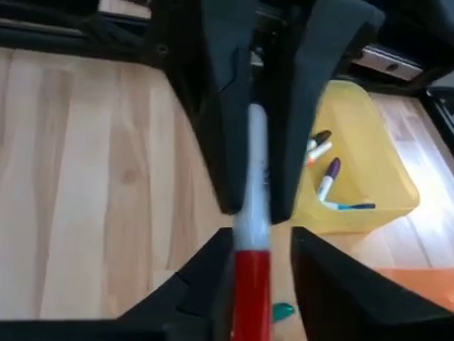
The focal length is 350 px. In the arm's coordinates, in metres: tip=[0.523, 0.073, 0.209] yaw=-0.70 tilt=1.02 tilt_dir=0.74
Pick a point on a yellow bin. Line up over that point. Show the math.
Yellow bin: pixel (373, 181)
Spot straight below the gripper: (268, 246)
Error right in the image ≈ 0.203 m
Error up in the image ≈ 0.213 m
Image right, in the arm's axes = (cos(yaw), sin(yaw)) = (cos(-0.70), sin(-0.70)) = (0.765, -0.644)
Image up, in the arm's axes = (-sin(yaw), cos(yaw)) = (0.644, 0.765)
Move = error right × image right + error up × image up = 0.203 × (0.765, -0.644) + 0.213 × (0.644, 0.765) = (0.292, 0.032) m
Goal = tip + move = (0.523, 0.073) + (0.292, 0.032) = (0.815, 0.105) m
Distance to move = √(0.292² + 0.032²) = 0.294 m
Lined up before moving (within 0.02 m)? 0.294 ≥ 0.02, so no
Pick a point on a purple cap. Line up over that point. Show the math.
Purple cap: pixel (335, 166)
Spot straight below the gripper: (268, 246)
Error right in the image ≈ 0.159 m
Error up in the image ≈ 0.232 m
Image right, in the arm's axes = (cos(yaw), sin(yaw)) = (cos(-0.70), sin(-0.70)) = (0.765, -0.644)
Image up, in the arm's axes = (-sin(yaw), cos(yaw)) = (0.644, 0.765)
Move = error right × image right + error up × image up = 0.159 × (0.765, -0.644) + 0.232 × (0.644, 0.765) = (0.271, 0.075) m
Goal = tip + move = (0.523, 0.073) + (0.271, 0.075) = (0.794, 0.148) m
Distance to move = √(0.271² + 0.075²) = 0.281 m
Lined up before moving (within 0.02 m)? 0.281 ≥ 0.02, so no
